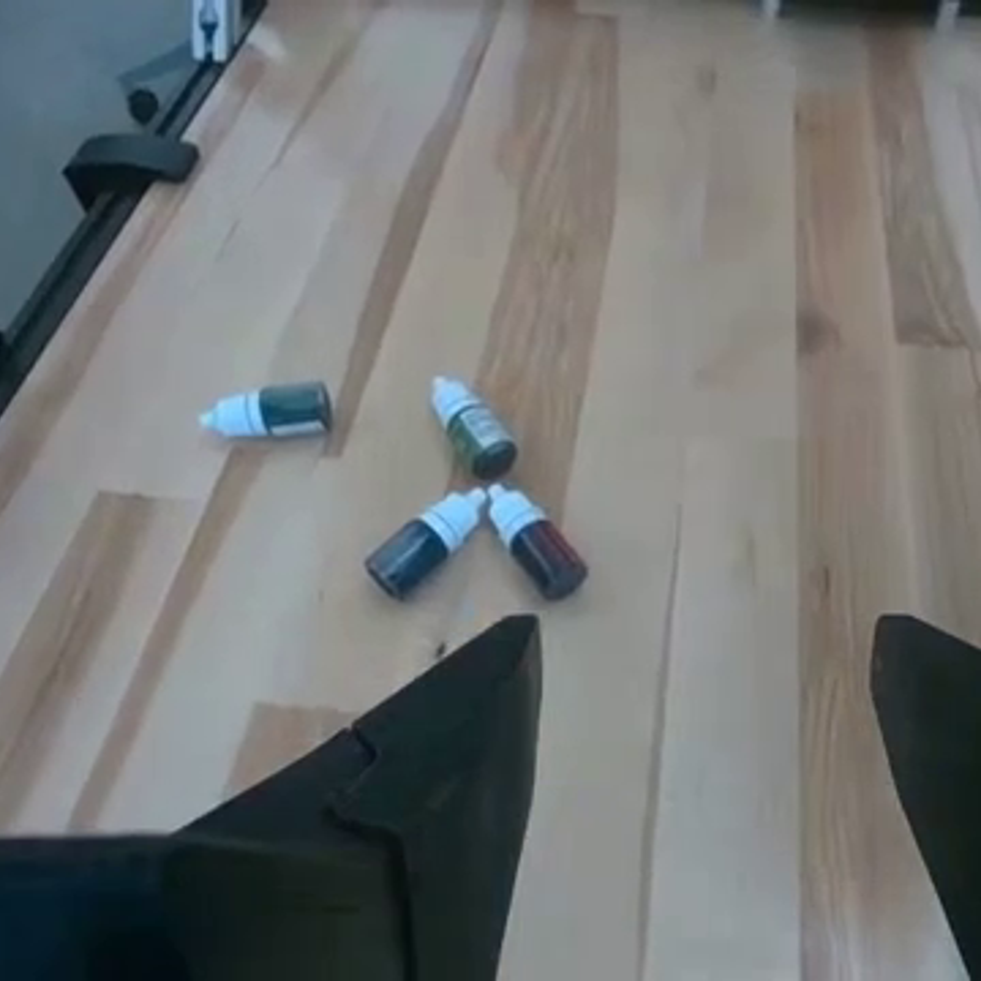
(1) Give me the fingertip distance to the white cap seen at 453,516.
Solution: 21.7 cm.
(2) Please find the distance between the small bottle seen at 532,540 and the gripper's fingertips.
Solution: 20.1 cm.
